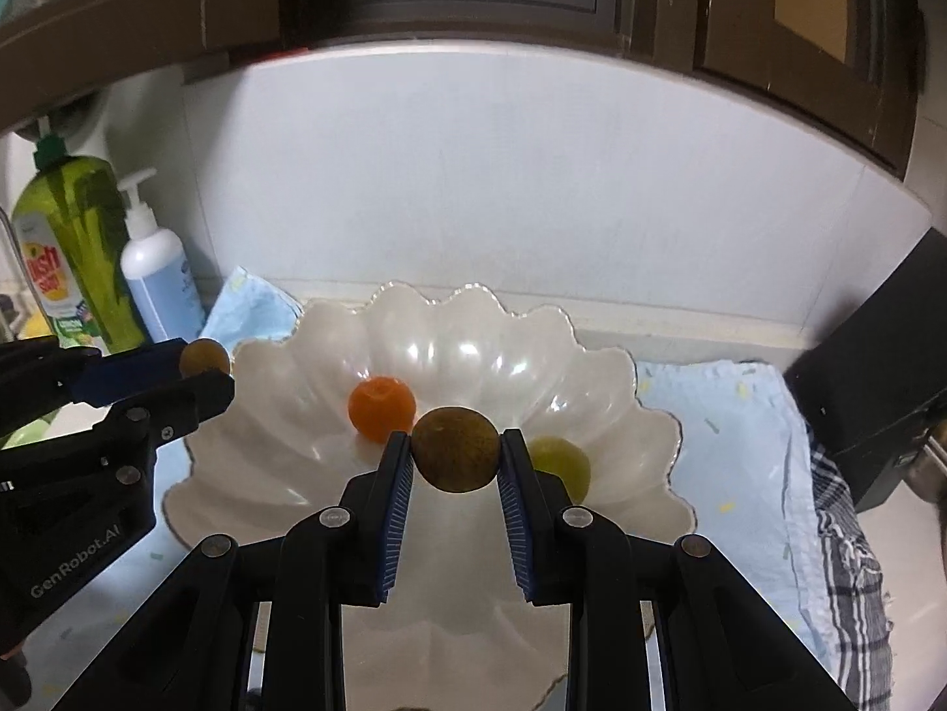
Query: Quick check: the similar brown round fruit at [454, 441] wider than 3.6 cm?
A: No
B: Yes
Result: A
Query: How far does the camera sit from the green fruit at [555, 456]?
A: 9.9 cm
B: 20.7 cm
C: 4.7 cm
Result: B
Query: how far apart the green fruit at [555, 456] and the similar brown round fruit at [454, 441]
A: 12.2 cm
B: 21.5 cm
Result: A
